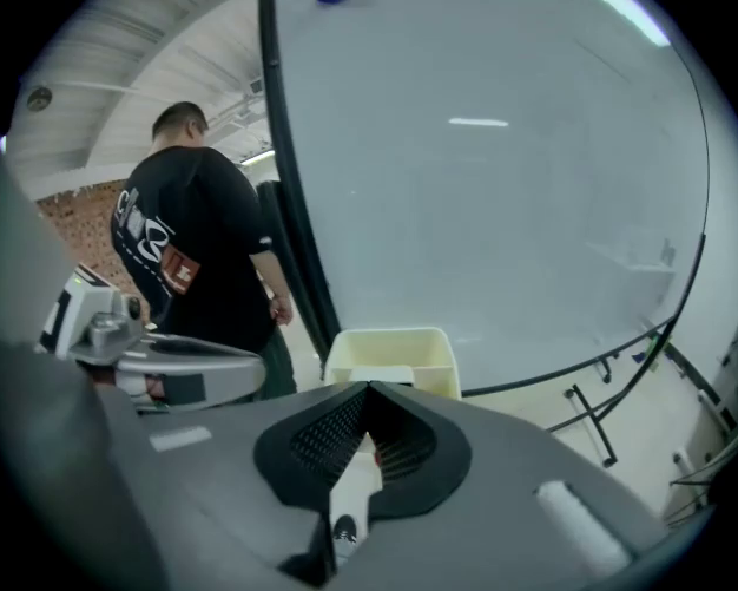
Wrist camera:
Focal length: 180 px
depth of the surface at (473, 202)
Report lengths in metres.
About 0.12 m from the camera.
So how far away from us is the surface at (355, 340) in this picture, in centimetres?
About 19 cm from the camera.
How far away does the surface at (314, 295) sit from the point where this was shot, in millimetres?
Around 172 mm.
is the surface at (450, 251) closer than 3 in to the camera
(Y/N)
N.
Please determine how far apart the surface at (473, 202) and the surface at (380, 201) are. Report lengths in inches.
Estimated: 3 in.
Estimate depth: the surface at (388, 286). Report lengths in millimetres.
That's 163 mm.
